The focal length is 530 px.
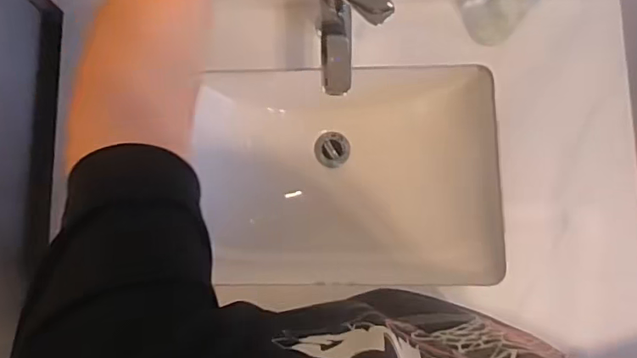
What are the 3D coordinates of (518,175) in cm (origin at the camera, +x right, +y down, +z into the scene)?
(26.7, -0.6, 72.4)

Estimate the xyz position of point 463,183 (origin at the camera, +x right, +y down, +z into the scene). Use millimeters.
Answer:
(210, 6, 782)

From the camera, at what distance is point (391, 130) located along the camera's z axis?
825mm

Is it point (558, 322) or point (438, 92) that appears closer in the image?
point (558, 322)

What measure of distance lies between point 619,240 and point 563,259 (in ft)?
0.23

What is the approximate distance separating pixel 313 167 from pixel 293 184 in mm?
41

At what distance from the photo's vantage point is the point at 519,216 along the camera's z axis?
714mm

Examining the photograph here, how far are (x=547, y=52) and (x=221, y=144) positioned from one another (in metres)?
0.49

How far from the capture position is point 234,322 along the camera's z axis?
0.33m

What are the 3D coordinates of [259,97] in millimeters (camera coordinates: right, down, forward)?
(-92, -128, 814)

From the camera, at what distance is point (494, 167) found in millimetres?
742

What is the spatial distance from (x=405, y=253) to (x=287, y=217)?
18.8cm

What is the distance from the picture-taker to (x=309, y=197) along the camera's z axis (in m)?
0.84

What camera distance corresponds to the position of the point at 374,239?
32.22 inches

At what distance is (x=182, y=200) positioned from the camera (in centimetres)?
32.8

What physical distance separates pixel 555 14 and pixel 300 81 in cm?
37.4

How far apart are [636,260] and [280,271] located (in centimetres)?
47.4

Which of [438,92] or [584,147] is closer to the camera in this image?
[584,147]

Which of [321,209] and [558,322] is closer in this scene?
[558,322]

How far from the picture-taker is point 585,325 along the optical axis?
2.236ft

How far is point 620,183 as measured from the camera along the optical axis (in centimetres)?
70.4
